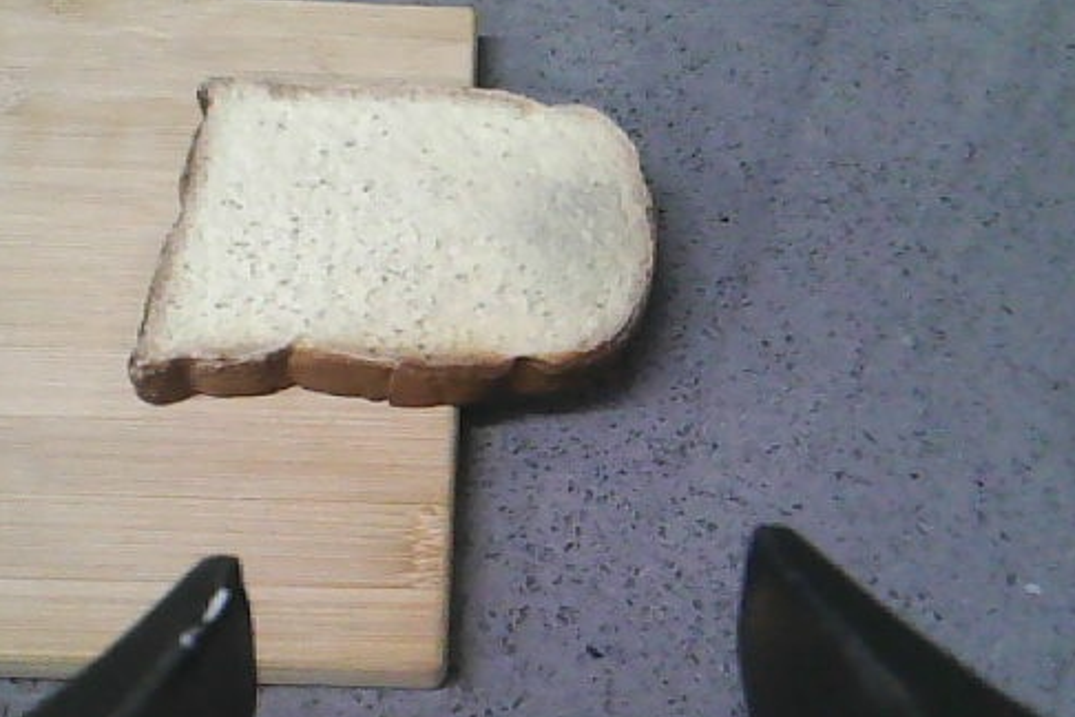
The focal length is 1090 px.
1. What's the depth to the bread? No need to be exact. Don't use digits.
Three hundred seven millimetres.
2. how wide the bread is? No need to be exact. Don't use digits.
One hundred thirty-eight millimetres.
